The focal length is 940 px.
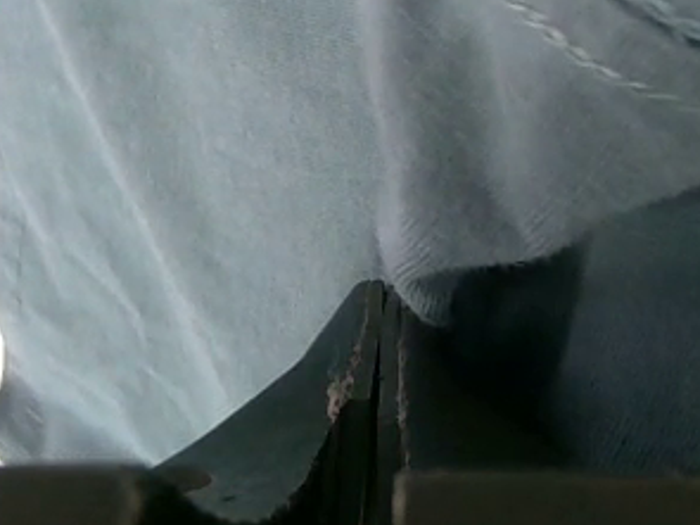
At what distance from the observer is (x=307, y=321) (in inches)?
6.98

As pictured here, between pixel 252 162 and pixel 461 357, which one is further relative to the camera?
pixel 252 162

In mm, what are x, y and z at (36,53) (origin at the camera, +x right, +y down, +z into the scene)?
(-74, -50, 226)

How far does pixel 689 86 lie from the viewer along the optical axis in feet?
0.314

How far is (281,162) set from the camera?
0.167m

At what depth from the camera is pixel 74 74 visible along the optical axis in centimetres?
20.9

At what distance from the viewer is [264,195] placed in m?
0.174

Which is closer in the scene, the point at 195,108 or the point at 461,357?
the point at 461,357

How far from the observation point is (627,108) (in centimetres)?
10.0

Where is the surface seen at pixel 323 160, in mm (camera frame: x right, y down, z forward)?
(-4, -17, 159)

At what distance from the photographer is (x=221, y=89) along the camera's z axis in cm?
17.1

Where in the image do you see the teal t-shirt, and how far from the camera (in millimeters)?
(183,77), 179 millimeters

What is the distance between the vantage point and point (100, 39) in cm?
19.4

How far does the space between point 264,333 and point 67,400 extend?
0.129m

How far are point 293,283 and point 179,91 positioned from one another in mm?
43

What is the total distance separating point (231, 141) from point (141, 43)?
0.096ft

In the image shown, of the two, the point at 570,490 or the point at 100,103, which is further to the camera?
the point at 100,103

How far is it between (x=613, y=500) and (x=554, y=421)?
3.84 inches
